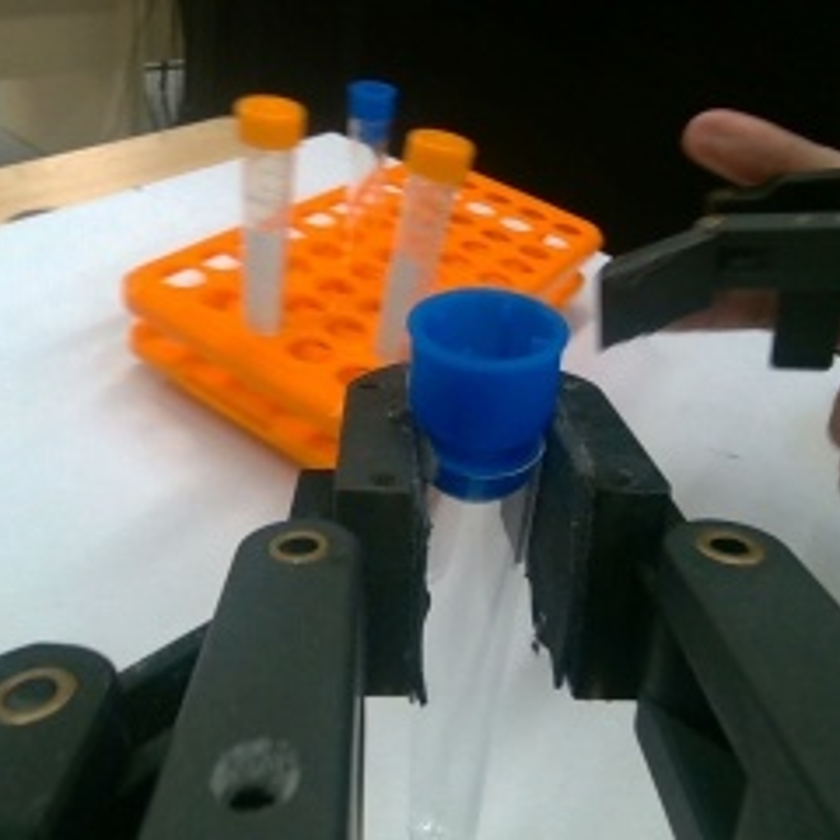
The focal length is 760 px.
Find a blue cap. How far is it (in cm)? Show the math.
Pixel: (488, 337)
Edges: (490, 288), (490, 498)
Span in pixels = 498 - 288 = 210 px
Actual span ≈ 2.6 cm
Depth = focal length × actual span / span in pixels = 760 × 2.6 / 210 = 9.4 cm
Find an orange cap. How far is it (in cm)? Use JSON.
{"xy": [271, 113], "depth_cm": 23.9}
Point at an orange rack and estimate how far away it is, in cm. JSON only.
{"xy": [271, 379], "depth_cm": 27.4}
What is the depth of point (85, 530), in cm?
26.2
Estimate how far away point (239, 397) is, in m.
0.298
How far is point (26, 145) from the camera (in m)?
2.020
